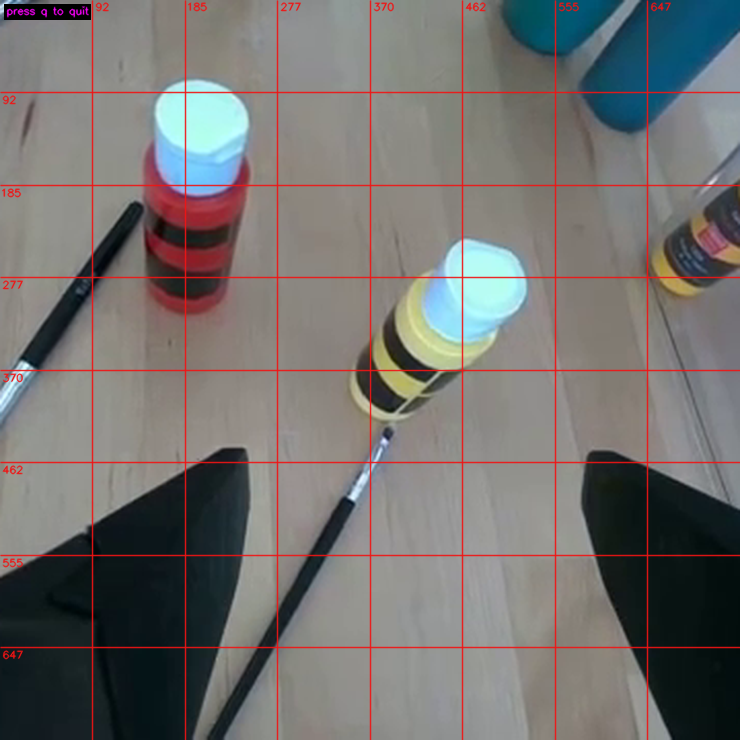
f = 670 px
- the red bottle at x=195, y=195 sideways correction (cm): left: 6.2
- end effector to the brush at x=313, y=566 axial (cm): 11.0
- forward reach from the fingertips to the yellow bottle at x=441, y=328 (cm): 10.5
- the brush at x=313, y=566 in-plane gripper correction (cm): left: 2.9; down: 10.2
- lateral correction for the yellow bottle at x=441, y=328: right
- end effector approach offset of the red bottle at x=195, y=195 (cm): 11.5
